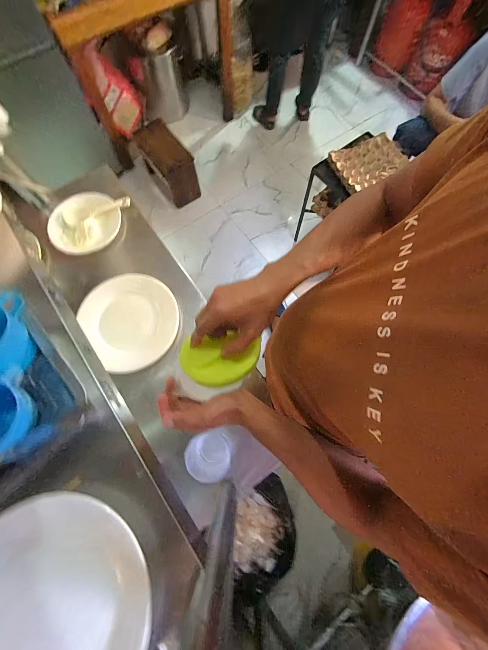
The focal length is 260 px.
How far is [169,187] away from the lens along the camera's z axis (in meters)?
1.747

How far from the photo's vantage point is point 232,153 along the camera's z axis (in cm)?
202.6

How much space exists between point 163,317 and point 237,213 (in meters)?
1.277

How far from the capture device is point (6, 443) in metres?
0.282

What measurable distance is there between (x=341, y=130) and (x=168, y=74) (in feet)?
4.369

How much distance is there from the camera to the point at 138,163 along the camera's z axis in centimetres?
182.6

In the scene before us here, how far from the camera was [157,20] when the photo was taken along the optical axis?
5.236 ft

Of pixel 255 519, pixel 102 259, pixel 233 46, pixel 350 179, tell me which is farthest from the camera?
pixel 233 46

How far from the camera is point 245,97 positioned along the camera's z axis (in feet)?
7.150

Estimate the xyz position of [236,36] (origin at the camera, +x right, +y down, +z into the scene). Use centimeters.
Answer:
(-5.3, -199.5, 180.5)

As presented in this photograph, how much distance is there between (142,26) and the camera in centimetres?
149.9

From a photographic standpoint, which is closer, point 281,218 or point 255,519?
point 255,519

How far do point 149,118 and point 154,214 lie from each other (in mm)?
920

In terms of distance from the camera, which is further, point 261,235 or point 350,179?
point 261,235

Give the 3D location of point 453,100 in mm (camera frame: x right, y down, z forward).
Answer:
(927, -994, 1154)

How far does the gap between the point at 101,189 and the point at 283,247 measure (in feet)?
4.287

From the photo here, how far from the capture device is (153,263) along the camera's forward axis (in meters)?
0.842

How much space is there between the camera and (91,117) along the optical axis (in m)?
1.610

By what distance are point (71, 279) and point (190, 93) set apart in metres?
2.165

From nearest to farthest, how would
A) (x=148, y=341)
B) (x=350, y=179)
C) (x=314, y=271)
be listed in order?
(x=314, y=271), (x=148, y=341), (x=350, y=179)

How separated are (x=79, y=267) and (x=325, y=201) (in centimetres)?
114.7

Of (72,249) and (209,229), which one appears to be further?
(209,229)

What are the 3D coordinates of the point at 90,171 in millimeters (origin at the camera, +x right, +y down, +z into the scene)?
(-1048, -1048, 1785)
